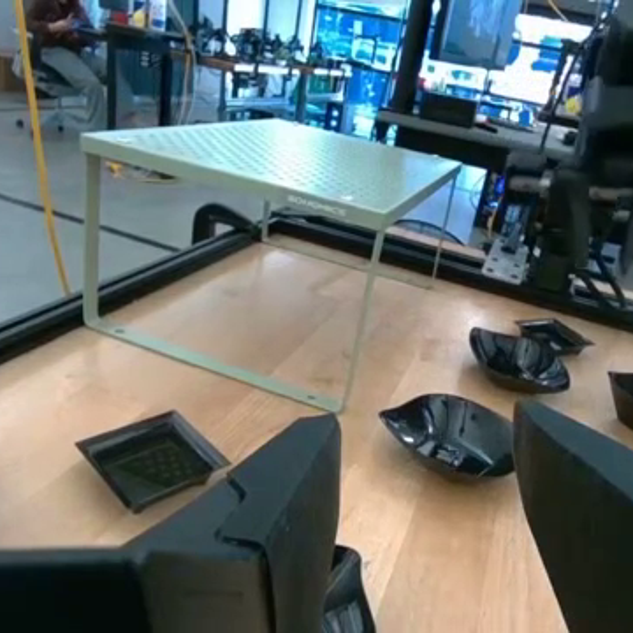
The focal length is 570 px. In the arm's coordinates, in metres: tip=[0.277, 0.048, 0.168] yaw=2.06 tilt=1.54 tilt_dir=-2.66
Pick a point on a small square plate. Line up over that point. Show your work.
Small square plate: at (155, 458)
Spot straight below the gripper: below the image
Gap right in the image ~ -0.105 m
Gap up in the image ~ 0.178 m
Image right, in the arm's axes = (cos(yaw), sin(yaw)) = (cos(2.06), sin(2.06)) = (-0.470, 0.883)
Image up, in the arm's axes = (-sin(yaw), cos(yaw)) = (-0.883, -0.470)
Move = gap right * image right + gap up * image up = -0.105 * (-0.470, 0.883) + 0.178 * (-0.883, -0.470) = (-0.108, -0.176) m
Target = tip + move = (0.277, 0.048) + (-0.108, -0.176) = (0.169, -0.128) m
Length of the move = sqrt((-0.108)**2 + (-0.176)**2) = 0.206 m
Lined up to begin with (within 0.02 m)? 0.206 >= 0.02, so no
